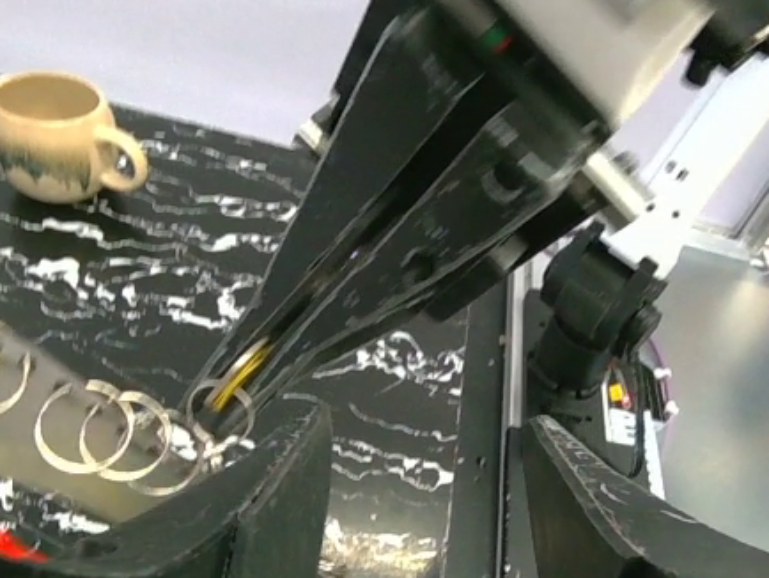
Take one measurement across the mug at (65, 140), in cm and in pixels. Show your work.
True span ≈ 11.5 cm
Endpoints: (51, 72), (78, 201)
Span in pixels = sqrt((78 - 51)^2 + (201 - 72)^2) = 132 px
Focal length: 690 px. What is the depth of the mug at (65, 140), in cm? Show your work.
Depth = focal length * true span / span in pixels = 690 * 11.5 / 132 = 60.1 cm
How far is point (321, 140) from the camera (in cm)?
21.8
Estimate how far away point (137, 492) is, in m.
0.456
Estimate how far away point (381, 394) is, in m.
0.560
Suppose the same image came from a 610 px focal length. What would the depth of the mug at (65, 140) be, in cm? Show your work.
Depth = focal length * true span / span in pixels = 610 * 11.5 / 132 = 53.1 cm
